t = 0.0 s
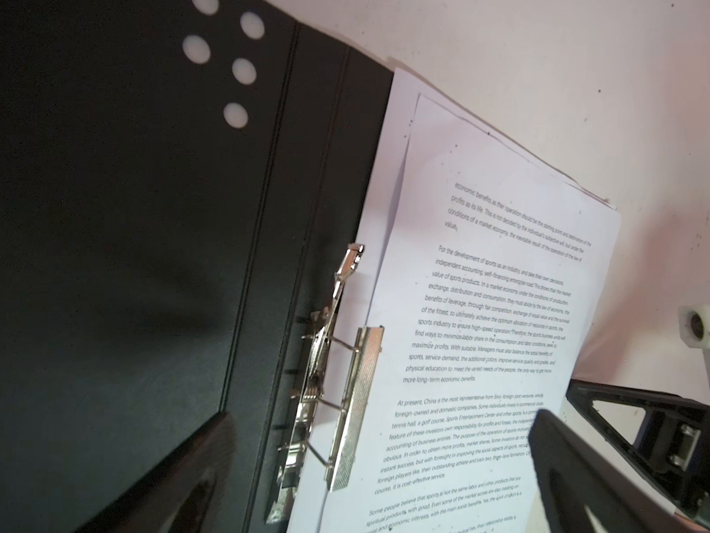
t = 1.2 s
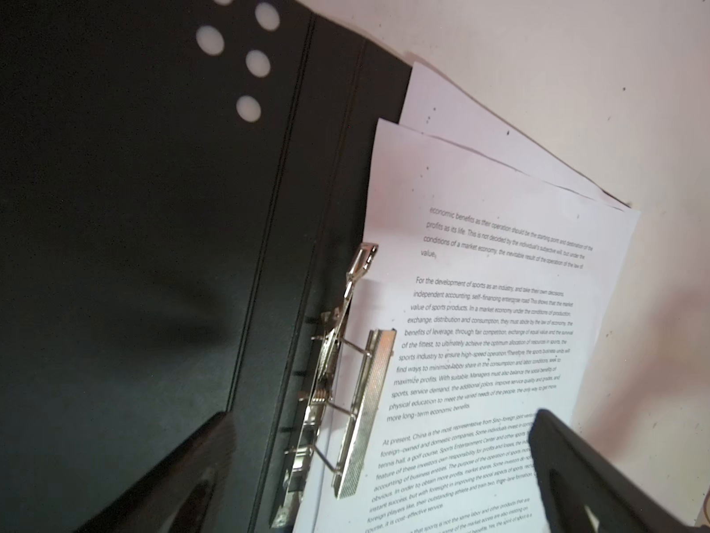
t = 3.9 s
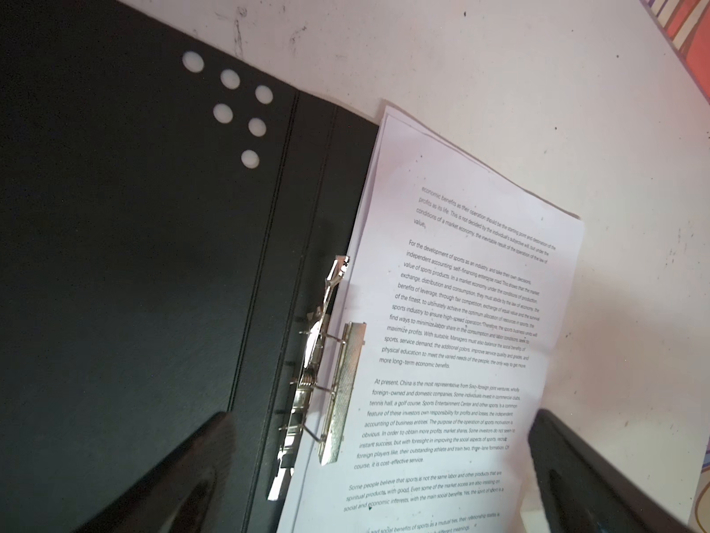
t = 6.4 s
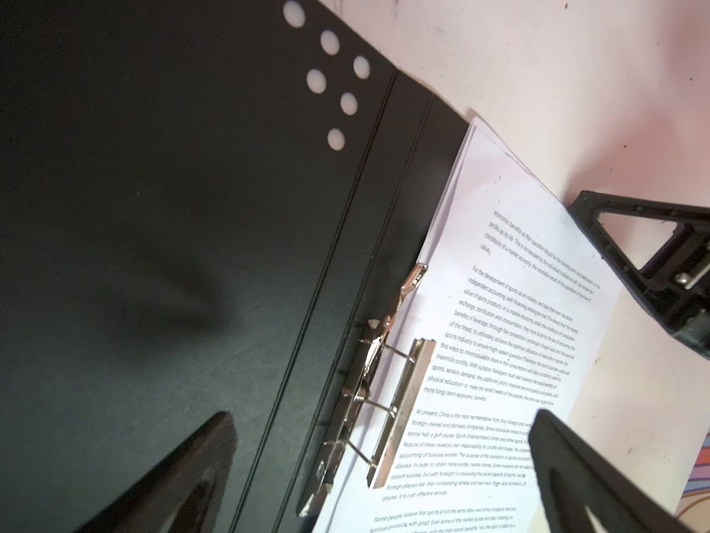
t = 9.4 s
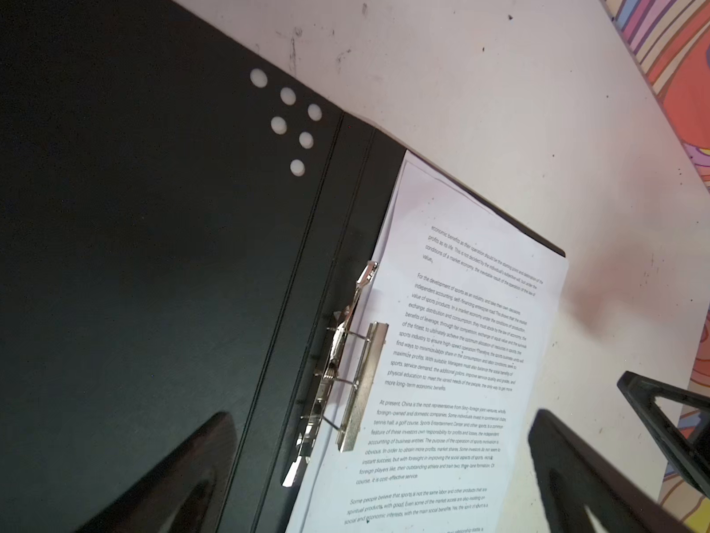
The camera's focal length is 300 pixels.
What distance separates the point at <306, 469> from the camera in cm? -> About 18.4cm.
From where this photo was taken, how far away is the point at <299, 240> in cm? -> About 16.6cm.
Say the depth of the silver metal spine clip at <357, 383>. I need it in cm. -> About 16.7cm.
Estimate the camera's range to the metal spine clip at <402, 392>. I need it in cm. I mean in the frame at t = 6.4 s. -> About 13.8cm.
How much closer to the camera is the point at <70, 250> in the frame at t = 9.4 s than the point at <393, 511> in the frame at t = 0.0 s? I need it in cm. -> 6.0cm.
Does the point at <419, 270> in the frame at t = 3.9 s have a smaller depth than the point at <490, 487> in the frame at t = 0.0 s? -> Yes.
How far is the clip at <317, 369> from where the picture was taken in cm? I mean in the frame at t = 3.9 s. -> About 16.8cm.
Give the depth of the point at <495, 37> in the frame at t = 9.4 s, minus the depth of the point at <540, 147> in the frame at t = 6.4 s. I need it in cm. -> 3.4cm.
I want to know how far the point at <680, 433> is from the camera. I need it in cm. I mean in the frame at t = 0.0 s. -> About 20.2cm.
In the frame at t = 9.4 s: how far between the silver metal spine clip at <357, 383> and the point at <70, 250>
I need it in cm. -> About 13.9cm.
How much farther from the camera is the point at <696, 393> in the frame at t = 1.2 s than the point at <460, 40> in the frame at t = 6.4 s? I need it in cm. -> 20.4cm.
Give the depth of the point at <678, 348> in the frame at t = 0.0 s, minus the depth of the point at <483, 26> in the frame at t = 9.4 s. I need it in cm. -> 14.3cm.
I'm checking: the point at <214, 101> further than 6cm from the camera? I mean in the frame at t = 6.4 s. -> Yes.
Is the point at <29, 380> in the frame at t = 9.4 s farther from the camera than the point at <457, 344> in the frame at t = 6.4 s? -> No.
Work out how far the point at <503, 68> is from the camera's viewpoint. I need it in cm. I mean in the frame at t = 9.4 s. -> About 21.7cm.
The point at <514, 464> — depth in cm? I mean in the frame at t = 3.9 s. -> About 25.9cm.
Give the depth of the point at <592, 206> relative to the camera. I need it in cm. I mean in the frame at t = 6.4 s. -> About 19.0cm.
